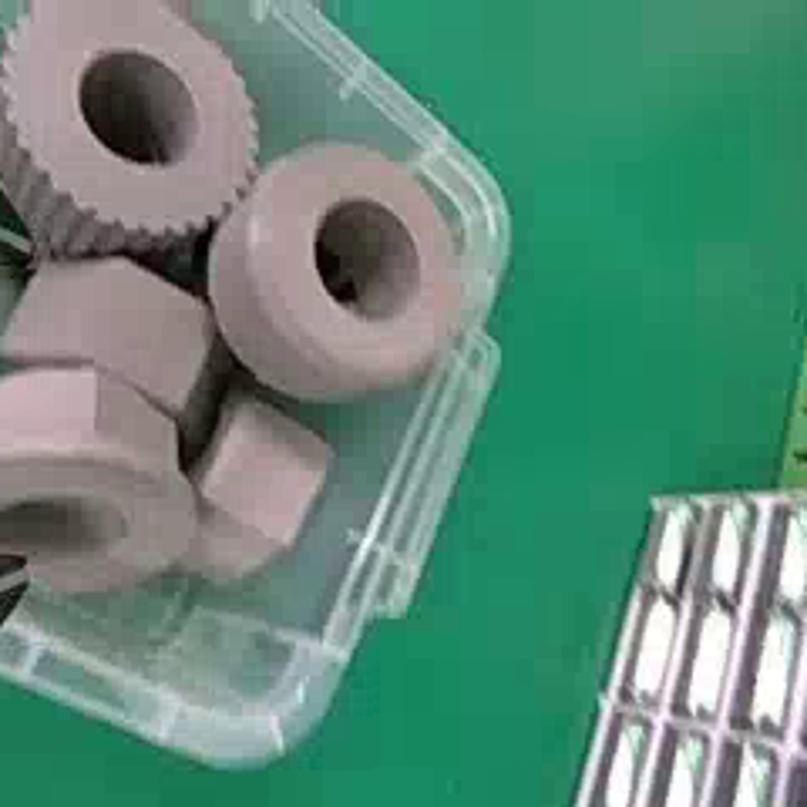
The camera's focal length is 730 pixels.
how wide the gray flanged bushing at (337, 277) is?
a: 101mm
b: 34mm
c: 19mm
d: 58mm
a
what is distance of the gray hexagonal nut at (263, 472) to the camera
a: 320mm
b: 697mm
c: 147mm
a
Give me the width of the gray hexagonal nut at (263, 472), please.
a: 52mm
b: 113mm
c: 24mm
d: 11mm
a
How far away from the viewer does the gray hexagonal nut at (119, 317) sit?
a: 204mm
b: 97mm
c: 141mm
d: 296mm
d
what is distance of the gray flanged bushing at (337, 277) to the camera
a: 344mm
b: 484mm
a
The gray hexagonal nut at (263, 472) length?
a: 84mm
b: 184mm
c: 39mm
a
